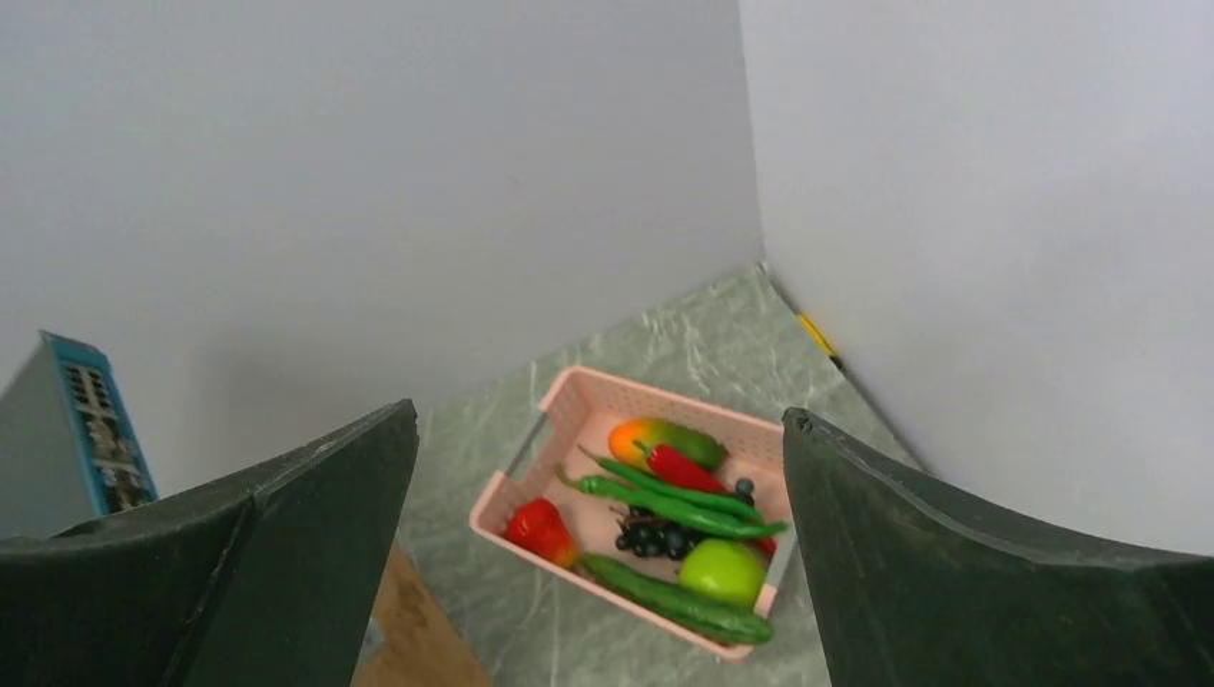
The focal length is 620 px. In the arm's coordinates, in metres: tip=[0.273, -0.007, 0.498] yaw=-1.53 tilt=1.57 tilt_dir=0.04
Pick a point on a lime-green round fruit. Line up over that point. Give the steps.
Lime-green round fruit: pixel (722, 573)
Where the gripper would land: below the picture
Error right in the picture ~ -0.021 m
Error up in the picture ~ 0.106 m
Picture right, in the arm's axes = (cos(yaw), sin(yaw)) = (cos(-1.53), sin(-1.53)) = (0.041, -0.999)
Picture up, in the arm's axes = (-sin(yaw), cos(yaw)) = (0.999, 0.041)
Move = error right * picture right + error up * picture up = -0.021 * (0.041, -0.999) + 0.106 * (0.999, 0.041) = (0.105, 0.025) m
Goal = tip + move = (0.273, -0.007) + (0.105, 0.025) = (0.378, 0.018) m
Length of the move = sqrt(0.105**2 + 0.025**2) = 0.108 m
Lined up already (within 0.02 m)? 0.108 >= 0.02, so no
